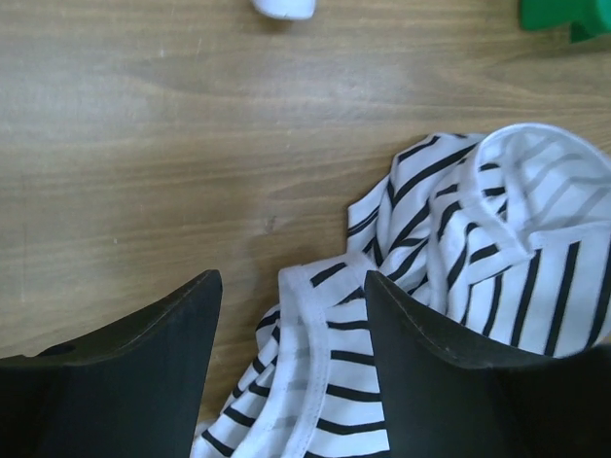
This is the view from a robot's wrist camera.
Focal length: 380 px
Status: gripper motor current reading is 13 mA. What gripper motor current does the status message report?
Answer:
13 mA
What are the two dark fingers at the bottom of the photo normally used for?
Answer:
They are used for grasping and holding objects.
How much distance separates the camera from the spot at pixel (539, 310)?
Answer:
21.2 cm
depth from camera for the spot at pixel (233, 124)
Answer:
20.5 cm
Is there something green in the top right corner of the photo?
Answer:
Yes, part of a green object is visible there.
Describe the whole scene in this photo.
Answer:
A striped black-and-white garment lies crumpled on a brown wood-grain surface, with two dark gripper fingers reaching in from the bottom edge. Part of a white object and part of a green object show at the top of the view.
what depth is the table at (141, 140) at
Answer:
19.2 cm
